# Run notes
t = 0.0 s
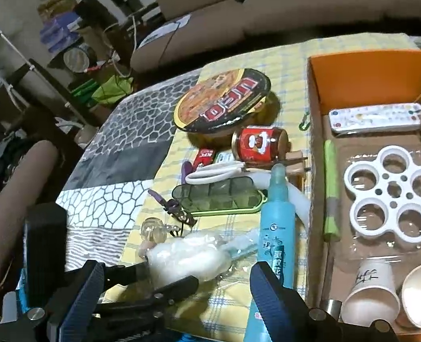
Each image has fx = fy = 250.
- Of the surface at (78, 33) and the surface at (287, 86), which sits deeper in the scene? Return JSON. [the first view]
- {"result": "surface at (78, 33)"}
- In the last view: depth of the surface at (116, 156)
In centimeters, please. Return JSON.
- {"result_cm": 51.0}
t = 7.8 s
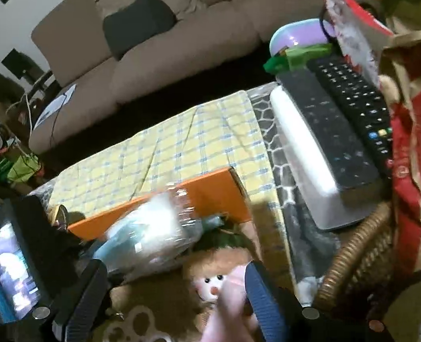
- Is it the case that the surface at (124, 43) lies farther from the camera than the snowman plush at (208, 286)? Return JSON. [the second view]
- {"result": true}
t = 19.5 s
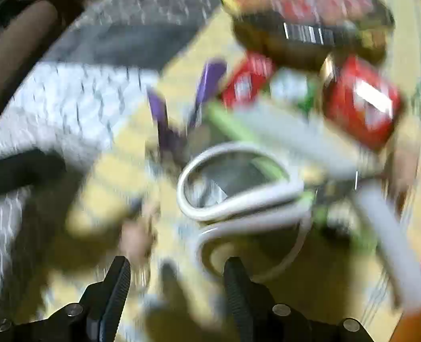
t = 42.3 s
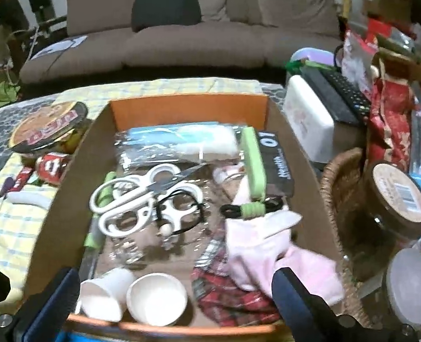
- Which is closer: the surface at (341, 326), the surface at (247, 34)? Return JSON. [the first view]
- {"result": "surface at (341, 326)"}
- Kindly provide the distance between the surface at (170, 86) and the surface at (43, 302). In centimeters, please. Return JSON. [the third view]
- {"result_cm": 23.7}
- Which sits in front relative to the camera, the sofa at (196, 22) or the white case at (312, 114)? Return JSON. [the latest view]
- {"result": "white case"}
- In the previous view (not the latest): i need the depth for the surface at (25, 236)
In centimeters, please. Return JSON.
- {"result_cm": 20.1}
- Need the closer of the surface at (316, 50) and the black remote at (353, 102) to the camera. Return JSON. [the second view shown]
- {"result": "black remote at (353, 102)"}
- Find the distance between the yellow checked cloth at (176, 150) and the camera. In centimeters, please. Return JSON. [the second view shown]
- {"result_cm": 43.1}
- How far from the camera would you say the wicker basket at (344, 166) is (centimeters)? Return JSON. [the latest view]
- {"result_cm": 29.4}
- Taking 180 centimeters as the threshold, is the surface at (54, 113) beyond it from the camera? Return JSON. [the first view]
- {"result": false}
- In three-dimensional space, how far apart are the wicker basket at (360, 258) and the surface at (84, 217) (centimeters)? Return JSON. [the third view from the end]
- {"result_cm": 45.0}
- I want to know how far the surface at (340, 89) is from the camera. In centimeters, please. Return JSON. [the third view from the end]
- {"result_cm": 21.8}
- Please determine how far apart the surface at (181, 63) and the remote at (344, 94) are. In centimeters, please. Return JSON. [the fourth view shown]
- {"result_cm": 78.9}
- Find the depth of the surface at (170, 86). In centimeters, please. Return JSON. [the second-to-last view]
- {"result_cm": 22.0}
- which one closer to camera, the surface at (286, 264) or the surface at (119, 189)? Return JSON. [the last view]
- {"result": "surface at (286, 264)"}
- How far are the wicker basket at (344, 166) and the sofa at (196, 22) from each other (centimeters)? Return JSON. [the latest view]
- {"result_cm": 122.9}
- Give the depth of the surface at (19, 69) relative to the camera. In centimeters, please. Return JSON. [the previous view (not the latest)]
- {"result_cm": 62.3}
